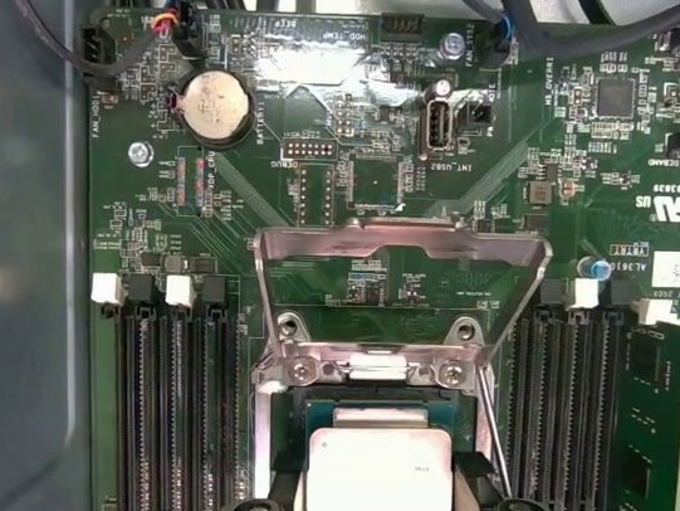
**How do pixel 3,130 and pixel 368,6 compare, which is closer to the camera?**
Pixel 3,130

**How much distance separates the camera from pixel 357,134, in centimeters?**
Approximately 15.7cm

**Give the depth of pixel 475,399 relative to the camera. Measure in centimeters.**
Approximately 15.8cm

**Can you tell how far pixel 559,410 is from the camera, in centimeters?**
Approximately 15.6cm

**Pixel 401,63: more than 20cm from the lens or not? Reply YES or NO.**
NO

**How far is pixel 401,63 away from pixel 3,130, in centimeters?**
Approximately 11.0cm

